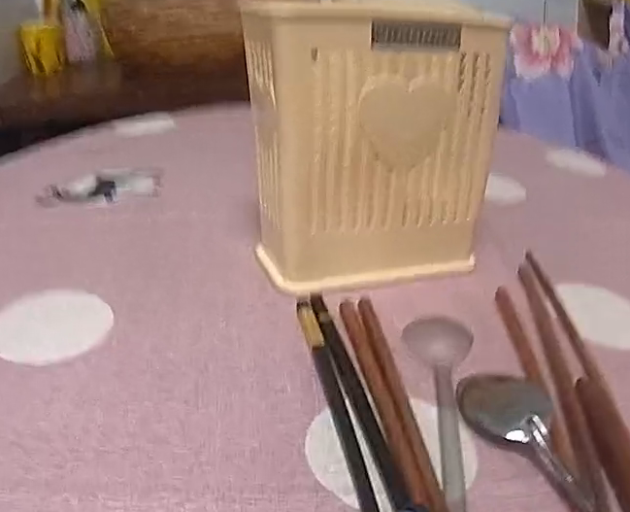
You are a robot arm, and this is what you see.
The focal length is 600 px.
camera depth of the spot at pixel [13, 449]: 211 millimeters.
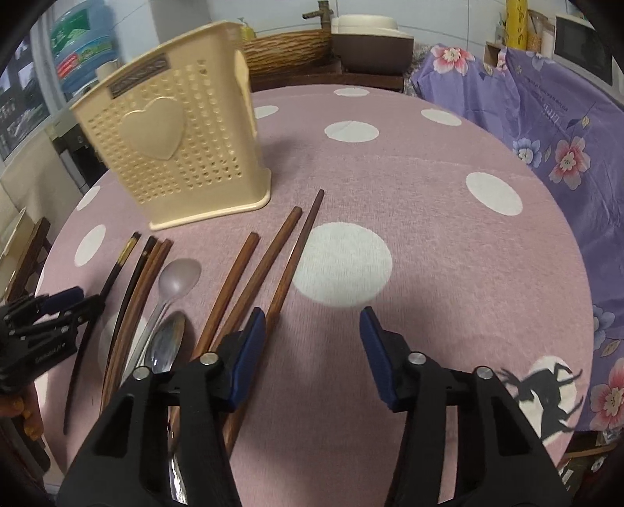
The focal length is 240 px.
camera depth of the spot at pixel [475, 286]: 137 millimeters.
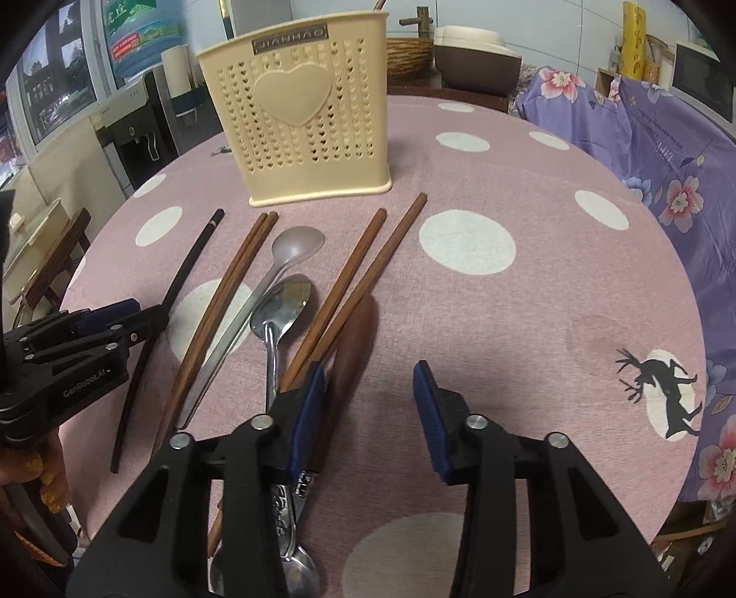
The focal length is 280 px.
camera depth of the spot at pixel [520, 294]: 157 millimeters.
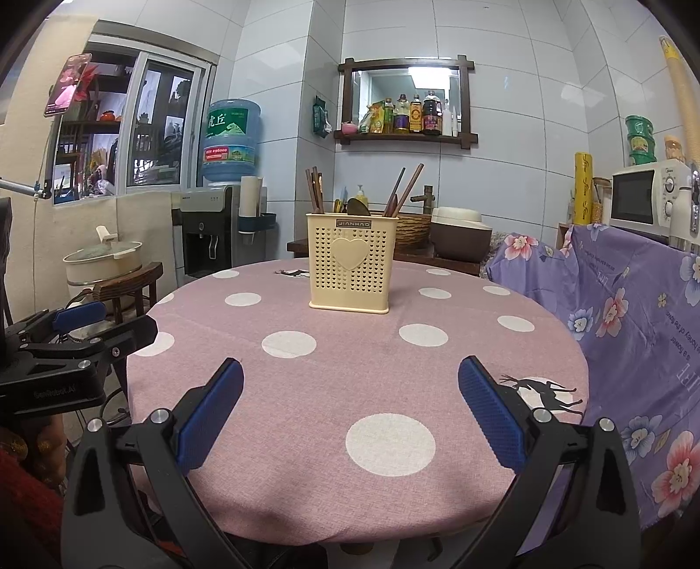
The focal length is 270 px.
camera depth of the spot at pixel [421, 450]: 173 millimeters.
